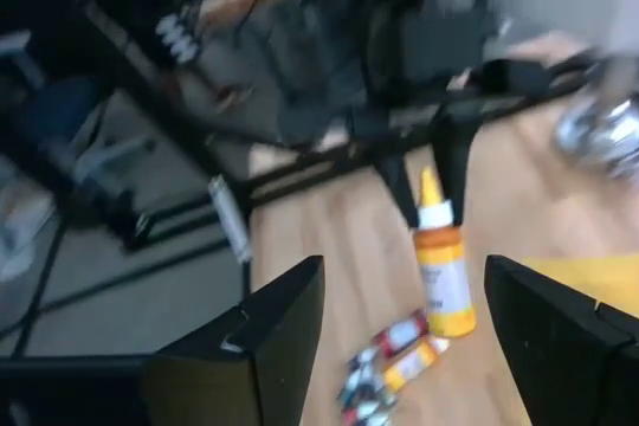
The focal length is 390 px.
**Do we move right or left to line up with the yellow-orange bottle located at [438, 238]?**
Right.

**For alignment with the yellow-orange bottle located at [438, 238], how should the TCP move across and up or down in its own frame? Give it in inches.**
Right by 1.2 in and down by 2.1 in.

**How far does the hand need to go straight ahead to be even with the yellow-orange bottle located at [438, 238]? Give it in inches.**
5.5 in.

